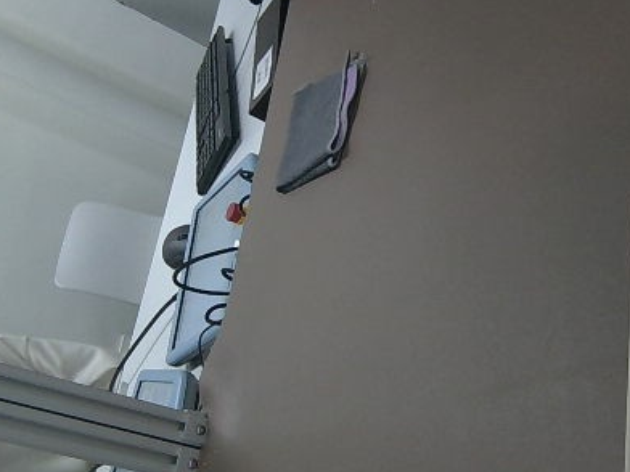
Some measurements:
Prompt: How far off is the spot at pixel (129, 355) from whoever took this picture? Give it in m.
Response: Around 1.44 metres

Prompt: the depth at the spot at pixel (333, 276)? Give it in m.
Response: Around 0.65 metres

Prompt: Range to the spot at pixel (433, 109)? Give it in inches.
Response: Around 24 inches

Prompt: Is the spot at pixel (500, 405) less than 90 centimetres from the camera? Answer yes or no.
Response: Yes

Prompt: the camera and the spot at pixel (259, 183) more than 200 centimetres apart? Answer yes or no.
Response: No

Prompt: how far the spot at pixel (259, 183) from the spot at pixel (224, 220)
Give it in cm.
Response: Around 29 centimetres

